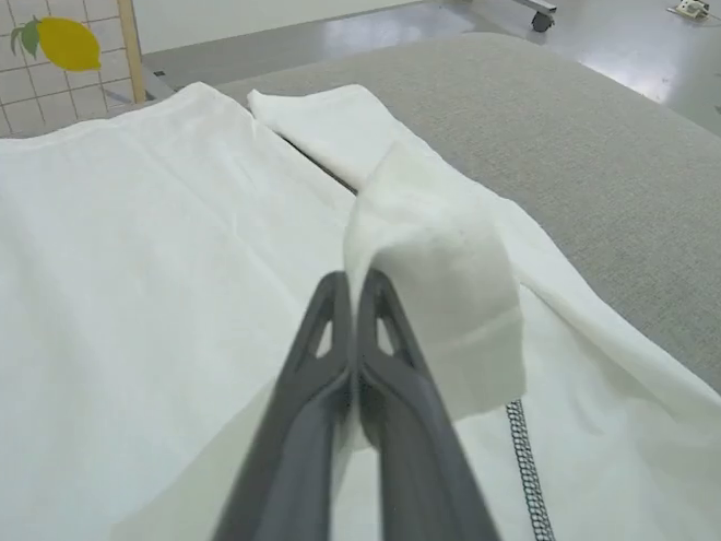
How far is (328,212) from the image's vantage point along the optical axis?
31.9 centimetres

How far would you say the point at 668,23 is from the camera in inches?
70.08

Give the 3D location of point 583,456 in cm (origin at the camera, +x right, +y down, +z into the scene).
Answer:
(9.7, 8.1, 24.2)

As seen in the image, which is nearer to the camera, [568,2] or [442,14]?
[442,14]

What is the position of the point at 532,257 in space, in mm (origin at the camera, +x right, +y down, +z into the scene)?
(98, -8, 313)

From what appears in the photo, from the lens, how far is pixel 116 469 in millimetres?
201

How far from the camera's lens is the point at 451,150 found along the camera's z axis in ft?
1.274

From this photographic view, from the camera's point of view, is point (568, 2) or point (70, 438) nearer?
point (70, 438)

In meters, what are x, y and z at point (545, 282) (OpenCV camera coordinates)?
(0.100, 0.006, 0.300)

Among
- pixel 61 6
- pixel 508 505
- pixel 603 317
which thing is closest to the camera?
pixel 508 505

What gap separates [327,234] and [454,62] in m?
0.301

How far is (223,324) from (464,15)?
1594 millimetres

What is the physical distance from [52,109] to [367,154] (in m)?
0.693

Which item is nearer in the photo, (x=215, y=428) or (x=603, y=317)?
(x=215, y=428)

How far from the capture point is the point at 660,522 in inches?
9.05

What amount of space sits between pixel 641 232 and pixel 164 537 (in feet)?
1.062

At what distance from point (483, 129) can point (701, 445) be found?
258 millimetres

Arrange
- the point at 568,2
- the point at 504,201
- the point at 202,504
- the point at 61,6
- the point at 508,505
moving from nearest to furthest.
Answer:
the point at 202,504
the point at 508,505
the point at 504,201
the point at 61,6
the point at 568,2

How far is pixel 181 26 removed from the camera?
1.038 meters

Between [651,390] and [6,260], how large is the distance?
32.6 centimetres

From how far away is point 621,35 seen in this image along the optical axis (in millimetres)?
1656

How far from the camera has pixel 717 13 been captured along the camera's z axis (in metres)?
1.909

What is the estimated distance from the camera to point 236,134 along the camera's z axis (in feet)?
1.198
